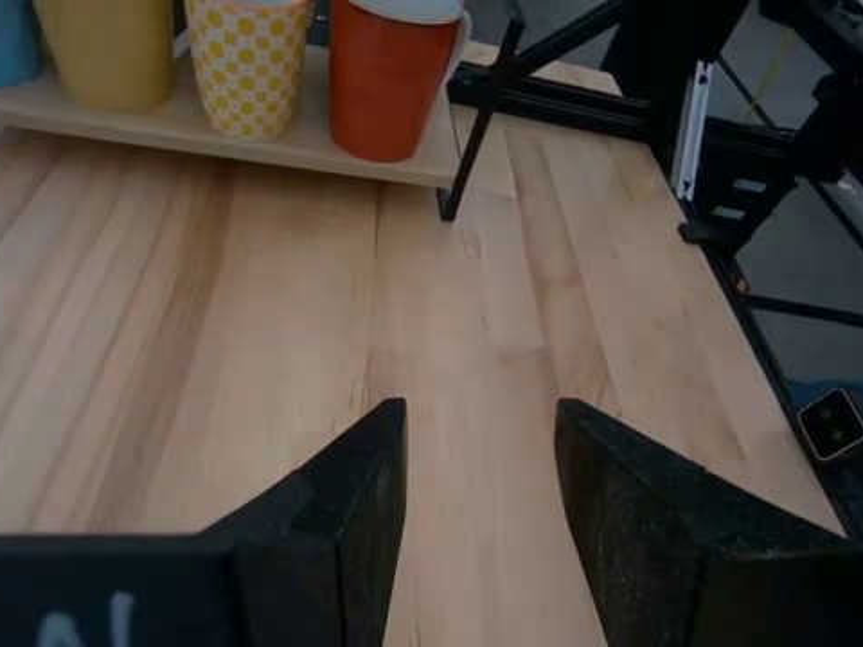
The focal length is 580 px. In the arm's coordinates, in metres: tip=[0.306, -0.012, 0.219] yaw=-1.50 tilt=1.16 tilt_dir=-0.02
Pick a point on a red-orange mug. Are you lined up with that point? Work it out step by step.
Red-orange mug: at (391, 76)
Going straight down, the gripper lands: below the image
Gap right in the image ≈ -0.032 m
Gap up in the image ≈ 0.359 m
Image right, in the arm's axes = (cos(yaw), sin(yaw)) = (cos(-1.50), sin(-1.50)) = (0.071, -0.997)
Image up, in the arm's axes = (-sin(yaw), cos(yaw)) = (0.997, 0.071)
Move = gap right × image right + gap up × image up = -0.032 × (0.071, -0.997) + 0.359 × (0.997, 0.071) = (0.356, 0.057) m
New position = tip + move = (0.306, -0.012) + (0.356, 0.057) = (0.662, 0.045) m
Length of the move = √(0.356² + 0.057²) = 0.361 m
Lined up (within 0.02 m)? 0.361 ≥ 0.02, so no
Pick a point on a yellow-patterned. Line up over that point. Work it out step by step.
Yellow-patterned: at (249, 65)
Going straight down, the gripper lands: below the image
Gap right in the image ≈ -0.131 m
Gap up in the image ≈ 0.355 m
Image right, in the arm's axes = (cos(yaw), sin(yaw)) = (cos(-1.50), sin(-1.50)) = (0.071, -0.997)
Image up, in the arm's axes = (-sin(yaw), cos(yaw)) = (0.997, 0.071)
Move = gap right × image right + gap up × image up = -0.131 × (0.071, -0.997) + 0.355 × (0.997, 0.071) = (0.345, 0.156) m
New position = tip + move = (0.306, -0.012) + (0.345, 0.156) = (0.651, 0.144) m
Length of the move = √(0.345² + 0.156²) = 0.379 m
Lined up before moving (within 0.02 m)? 0.379 ≥ 0.02, so no
